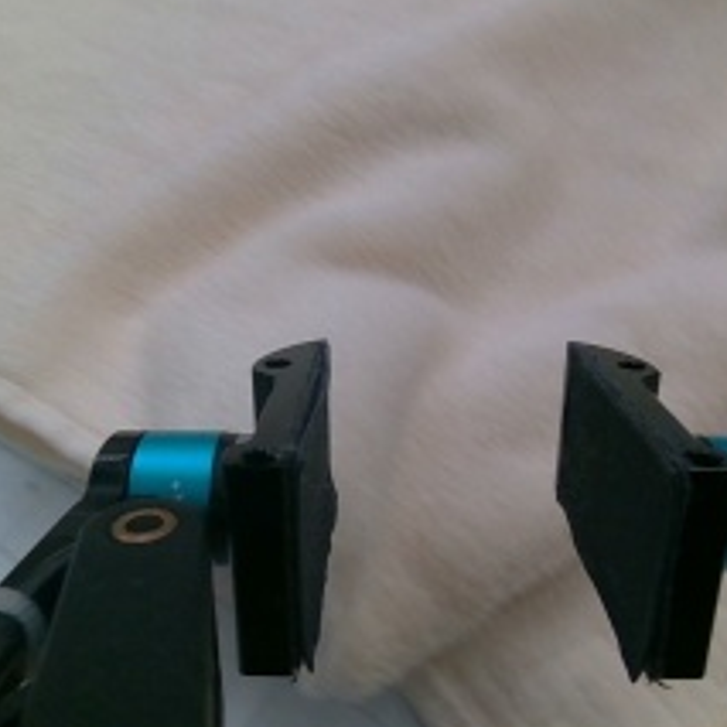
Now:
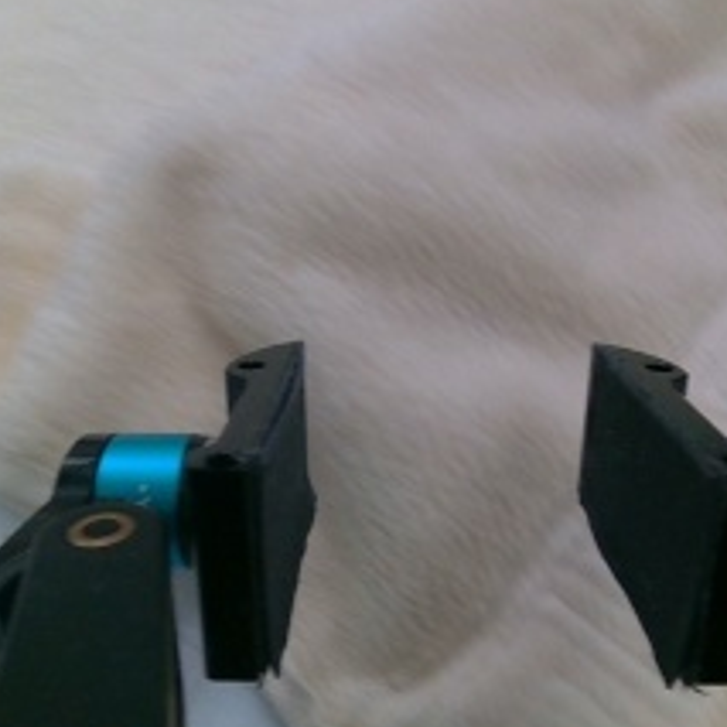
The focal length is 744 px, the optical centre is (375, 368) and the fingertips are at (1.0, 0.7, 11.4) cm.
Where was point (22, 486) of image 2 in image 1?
[49, 445]
